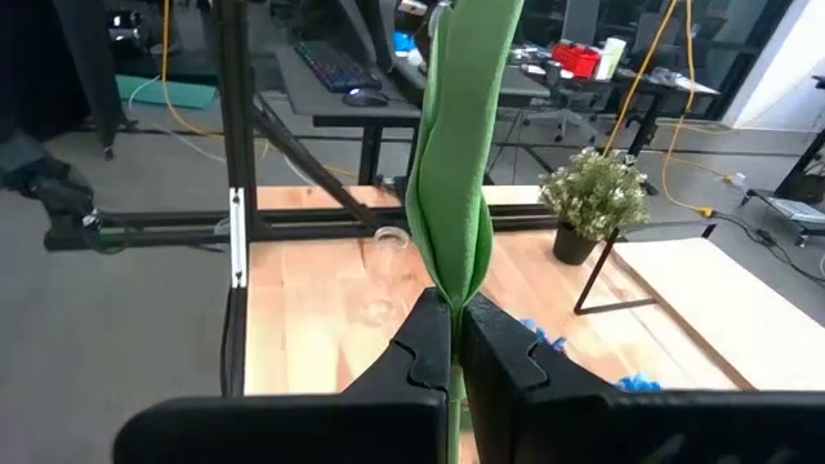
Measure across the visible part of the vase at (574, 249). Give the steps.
Actual size ≈ 6.9 cm
Endpoints: (556, 236), (586, 257)
Size in pixels = √((586 - 556)² + (257 - 236)²) = 37 px
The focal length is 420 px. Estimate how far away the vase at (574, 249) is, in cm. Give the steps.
Depth = focal length · actual size / size in pixels = 420 · 6.9 / 37 = 78.3 cm
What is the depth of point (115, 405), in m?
1.240
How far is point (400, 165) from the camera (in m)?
2.742
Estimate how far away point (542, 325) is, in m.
0.669
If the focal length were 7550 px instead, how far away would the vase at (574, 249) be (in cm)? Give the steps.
Depth = focal length · actual size / size in pixels = 7550 · 6.9 / 37 = 1408.0 cm
